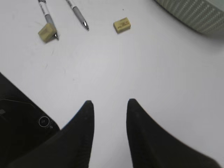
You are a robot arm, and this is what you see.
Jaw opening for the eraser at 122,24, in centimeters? 2.4 centimeters, roughly.
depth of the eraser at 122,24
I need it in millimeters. Around 352 millimeters.
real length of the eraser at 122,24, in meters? It's 0.034 meters long.
